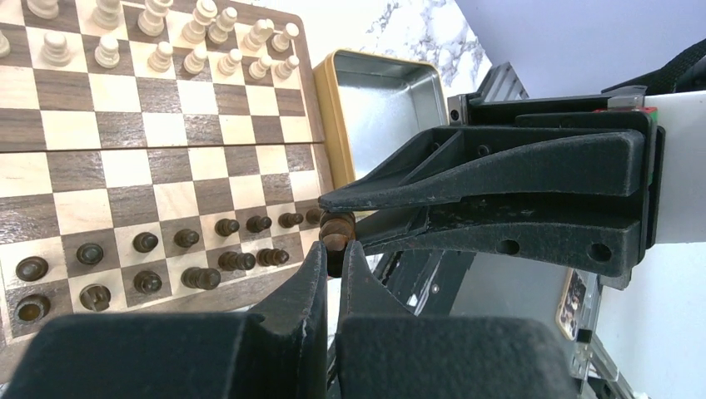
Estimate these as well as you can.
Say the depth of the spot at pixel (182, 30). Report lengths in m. 0.311
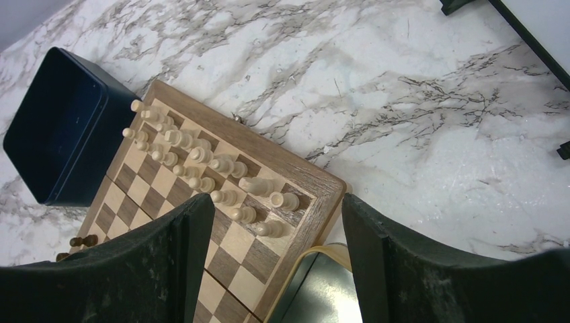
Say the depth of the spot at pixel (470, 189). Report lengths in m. 0.230
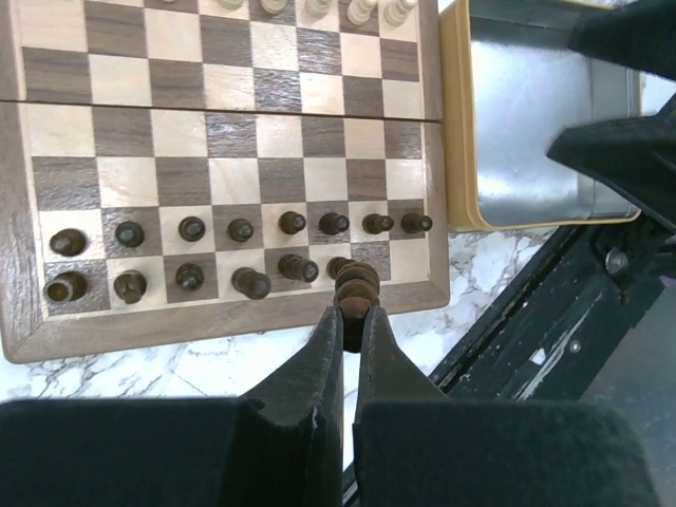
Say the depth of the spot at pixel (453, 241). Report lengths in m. 0.386
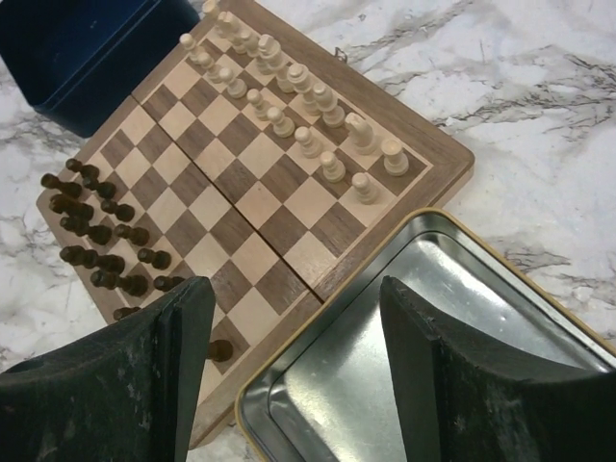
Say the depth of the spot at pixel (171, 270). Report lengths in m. 0.334
